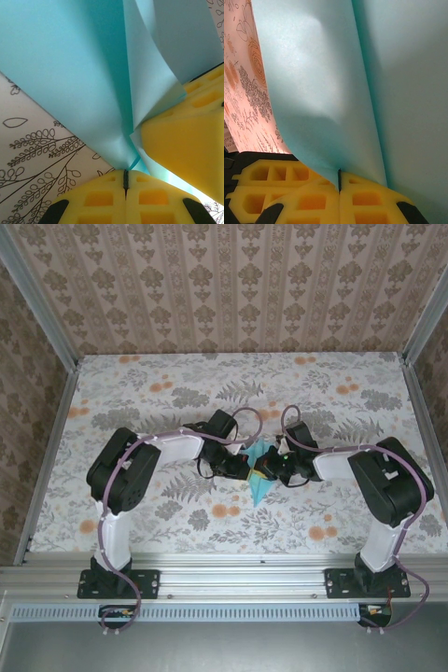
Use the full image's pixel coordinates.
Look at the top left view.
Compute the depth of the paper plane at pixel column 64, row 70 in camera coordinates. Reply in plain English. Answer: About 6.8 cm from the camera.
Find the depth of the spot at pixel column 74, row 197. Reply in plain English. Answer: Estimated at 6.7 cm.
What is the depth value of the spot at pixel column 176, row 67? Reply in plain English. Answer: Maybe 9.9 cm.
How far is the spot at pixel column 109, row 174 from me, looking through this camera? Reply in plain English. Answer: 8.4 cm, roughly.
Work out how far the spot at pixel column 2, row 202 is from the camera's viewpoint. Reply in plain English. Answer: Depth: 6.6 cm.
the depth at the spot at pixel column 167, row 76? Reply in plain English. Answer: About 6.8 cm.
How much distance separates the camera from the spot at pixel column 23, row 192? Reply in plain English. Answer: 6.9 cm from the camera.
